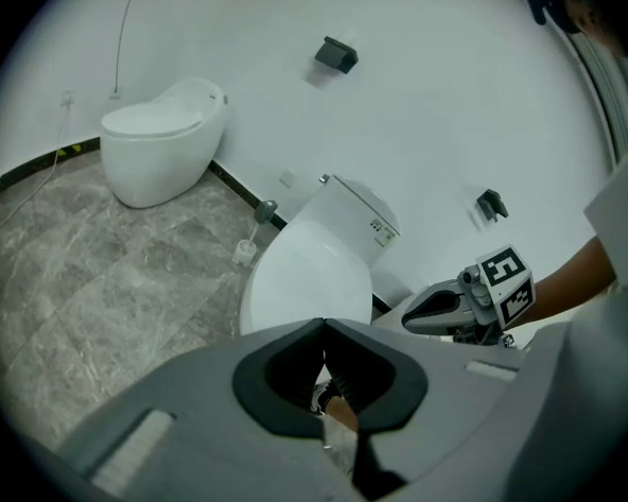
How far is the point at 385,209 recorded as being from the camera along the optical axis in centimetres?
57.4

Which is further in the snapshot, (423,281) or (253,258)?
(423,281)

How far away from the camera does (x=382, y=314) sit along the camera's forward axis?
123.6 centimetres

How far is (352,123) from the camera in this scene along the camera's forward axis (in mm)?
672

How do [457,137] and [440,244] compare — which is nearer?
[457,137]

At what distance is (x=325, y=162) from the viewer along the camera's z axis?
2.708 feet

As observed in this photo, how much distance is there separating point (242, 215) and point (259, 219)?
479 millimetres

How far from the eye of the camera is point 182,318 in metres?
0.516

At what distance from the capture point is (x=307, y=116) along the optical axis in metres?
0.715

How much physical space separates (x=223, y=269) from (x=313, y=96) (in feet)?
3.373

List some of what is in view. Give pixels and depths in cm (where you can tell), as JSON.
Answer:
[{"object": "brush", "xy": [246, 249], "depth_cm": 77.9}, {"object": "black fitting", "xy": [336, 54]}]

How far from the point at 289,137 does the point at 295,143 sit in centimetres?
5.7

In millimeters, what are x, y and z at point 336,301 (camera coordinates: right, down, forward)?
(60, 136, 415)

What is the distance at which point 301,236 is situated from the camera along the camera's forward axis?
0.477m

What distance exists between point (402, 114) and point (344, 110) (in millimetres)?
300

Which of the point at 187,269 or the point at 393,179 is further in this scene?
the point at 393,179

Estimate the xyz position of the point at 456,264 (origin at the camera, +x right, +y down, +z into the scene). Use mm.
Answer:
(958, 107, 855)

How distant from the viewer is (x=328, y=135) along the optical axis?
0.740 meters
